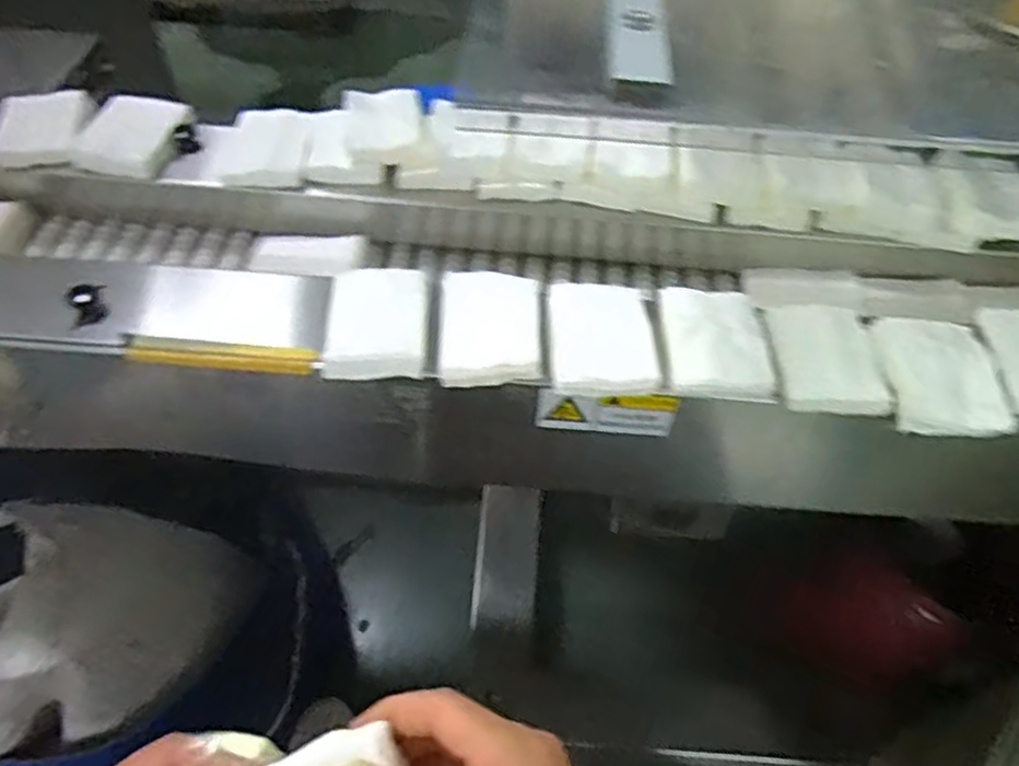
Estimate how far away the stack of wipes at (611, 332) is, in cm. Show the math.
Edge pixels: (548, 338), (654, 338)
Real span ≈ 8.1 cm
Span in pixels = 654 - 548 = 106 px
Focal length ≈ 720 px
Distance = focal length × real span / span in pixels = 720 × 8.1 / 106 = 55.0 cm
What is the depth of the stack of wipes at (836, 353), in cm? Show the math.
Edge pixels: (764, 311), (891, 413)
Real span ≈ 12.2 cm
Span in pixels = √((891 - 764)² + (413 - 311)²) = 163 px
Distance = focal length × real span / span in pixels = 720 × 12.2 / 163 = 53.9 cm
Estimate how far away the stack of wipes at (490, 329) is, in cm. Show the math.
Edge pixels: (489, 271), (489, 386)
Real span ≈ 8.8 cm
Span in pixels = 386 - 271 = 115 px
Distance = focal length × real span / span in pixels = 720 × 8.8 / 115 = 55.1 cm
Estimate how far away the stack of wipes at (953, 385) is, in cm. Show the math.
Edge pixels: (872, 322), (1018, 428)
Real span ≈ 13.7 cm
Span in pixels = √((1018 - 872)² + (428 - 322)²) = 180 px
Distance = focal length × real span / span in pixels = 720 × 13.7 / 180 = 54.8 cm
